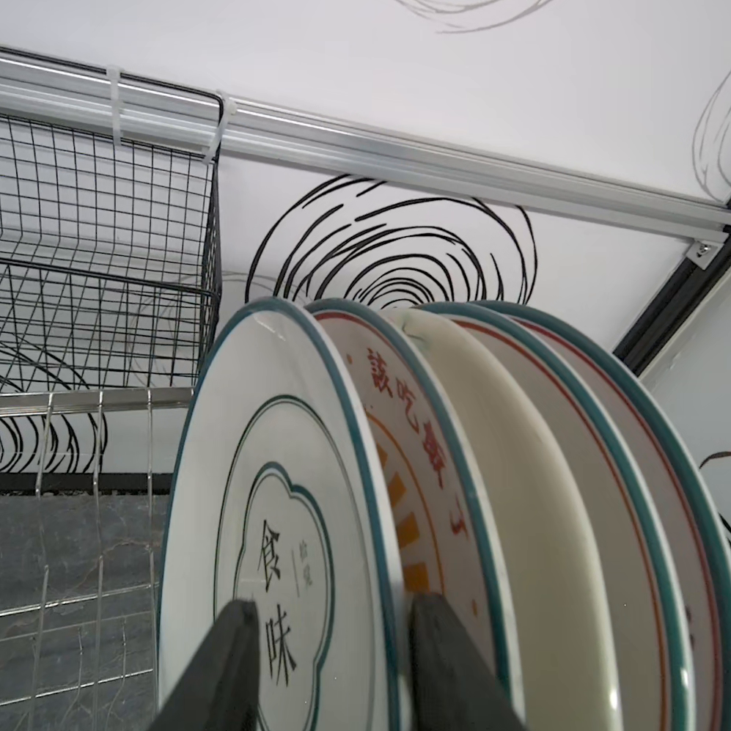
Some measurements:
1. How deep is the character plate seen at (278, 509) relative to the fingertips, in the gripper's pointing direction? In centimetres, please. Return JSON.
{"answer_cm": 4.7}
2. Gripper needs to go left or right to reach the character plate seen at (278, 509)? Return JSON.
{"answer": "left"}
